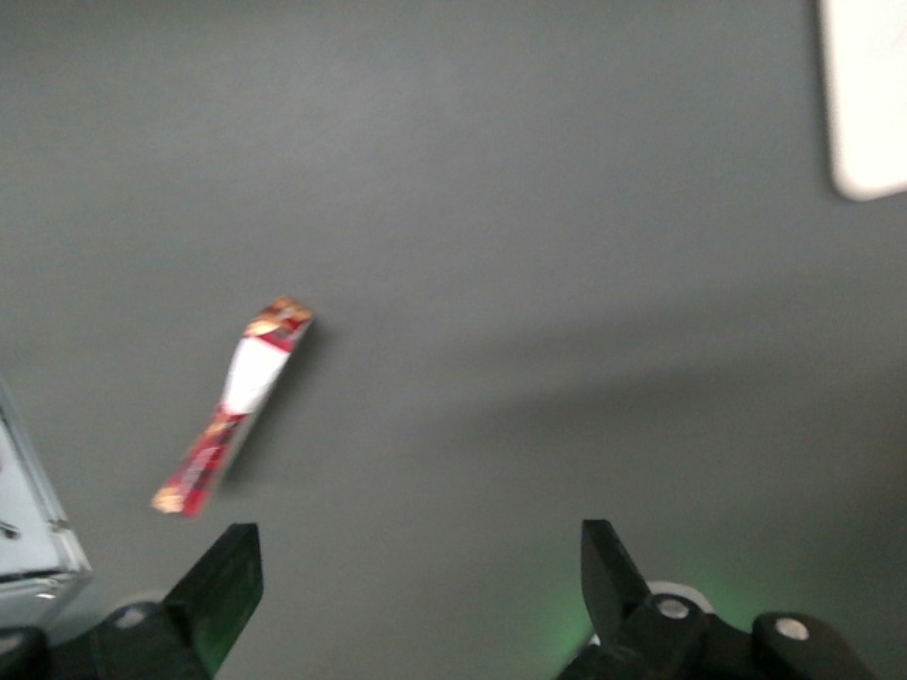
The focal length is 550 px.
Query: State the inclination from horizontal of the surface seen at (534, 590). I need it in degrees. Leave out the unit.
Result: 0
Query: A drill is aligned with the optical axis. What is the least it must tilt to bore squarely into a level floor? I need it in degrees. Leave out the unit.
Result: 15
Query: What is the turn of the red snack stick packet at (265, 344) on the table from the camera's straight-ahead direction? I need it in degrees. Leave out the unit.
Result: 29
